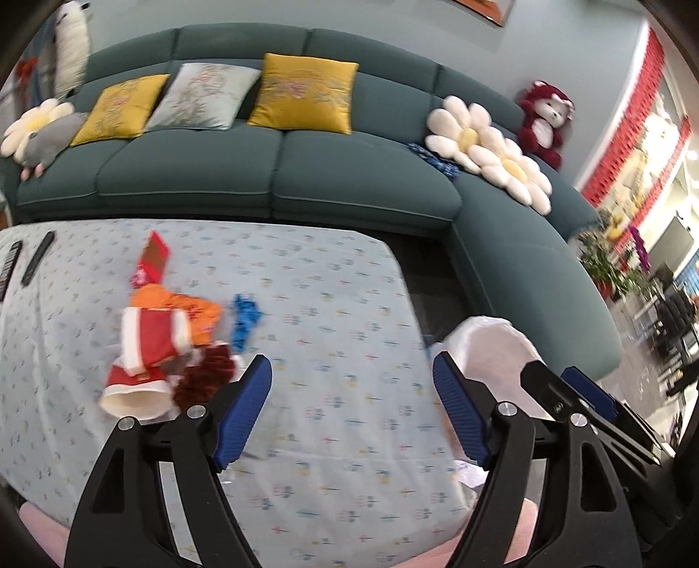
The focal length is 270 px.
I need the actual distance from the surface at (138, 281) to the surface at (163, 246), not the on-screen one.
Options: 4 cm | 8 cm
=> 8 cm
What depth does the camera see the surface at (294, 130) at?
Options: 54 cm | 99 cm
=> 99 cm
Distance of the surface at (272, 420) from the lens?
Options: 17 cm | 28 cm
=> 28 cm
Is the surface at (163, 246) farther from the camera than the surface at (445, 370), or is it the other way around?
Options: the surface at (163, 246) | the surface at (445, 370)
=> the surface at (163, 246)
